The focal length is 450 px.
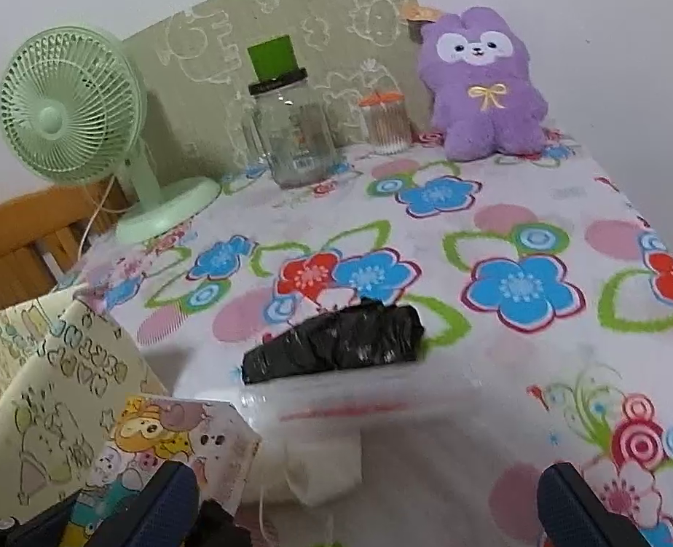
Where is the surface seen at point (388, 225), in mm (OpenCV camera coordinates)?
(47, -44, 404)

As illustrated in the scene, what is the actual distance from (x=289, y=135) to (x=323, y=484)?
1.417 ft

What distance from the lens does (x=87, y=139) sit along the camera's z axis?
47.0cm

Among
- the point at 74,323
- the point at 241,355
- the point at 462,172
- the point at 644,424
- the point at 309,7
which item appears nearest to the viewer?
the point at 644,424

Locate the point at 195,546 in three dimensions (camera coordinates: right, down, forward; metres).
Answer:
(-0.040, 0.072, 0.101)

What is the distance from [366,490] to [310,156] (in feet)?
1.391

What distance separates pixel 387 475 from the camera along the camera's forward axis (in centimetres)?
19.3

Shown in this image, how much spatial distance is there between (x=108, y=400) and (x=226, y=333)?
117mm

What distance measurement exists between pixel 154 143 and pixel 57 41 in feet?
1.010

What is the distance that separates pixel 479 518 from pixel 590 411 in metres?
0.079

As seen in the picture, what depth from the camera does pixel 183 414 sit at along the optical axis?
136 mm

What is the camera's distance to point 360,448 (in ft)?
0.689

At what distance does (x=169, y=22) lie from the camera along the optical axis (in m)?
0.587

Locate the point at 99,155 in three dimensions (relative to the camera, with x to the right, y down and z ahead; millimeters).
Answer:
(-295, -157, 494)

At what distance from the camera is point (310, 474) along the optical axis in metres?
0.179

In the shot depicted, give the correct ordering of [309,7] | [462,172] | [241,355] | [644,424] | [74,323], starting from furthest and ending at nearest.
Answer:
[309,7]
[462,172]
[241,355]
[74,323]
[644,424]

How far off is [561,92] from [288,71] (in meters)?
0.383

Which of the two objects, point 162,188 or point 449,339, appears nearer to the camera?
point 449,339

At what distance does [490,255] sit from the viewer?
32.0 centimetres

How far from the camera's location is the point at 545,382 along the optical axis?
21.1 centimetres

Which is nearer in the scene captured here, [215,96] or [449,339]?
[449,339]

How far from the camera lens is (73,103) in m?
0.434
